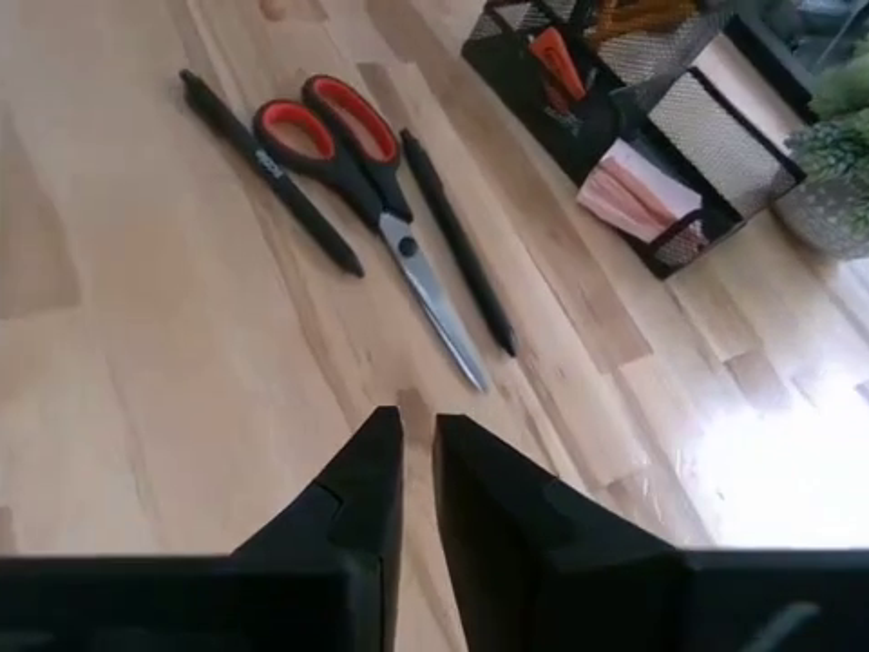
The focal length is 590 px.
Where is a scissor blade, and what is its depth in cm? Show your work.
Pixel: (395, 227)
Endpoints: (386, 212), (483, 390)
Apparent size = sqrt((483 - 386)**2 + (390 - 212)**2) = 203 px
True size ~ 10.1 cm
Distance from the camera = focal length * true size / apparent size = 590 * 10.1 / 203 = 29.4 cm
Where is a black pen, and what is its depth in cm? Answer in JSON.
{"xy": [422, 169], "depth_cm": 32.4}
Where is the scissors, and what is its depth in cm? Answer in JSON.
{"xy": [346, 163], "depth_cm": 30.4}
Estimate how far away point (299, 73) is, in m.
0.338
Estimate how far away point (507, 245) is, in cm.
32.3
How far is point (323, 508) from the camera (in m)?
0.068
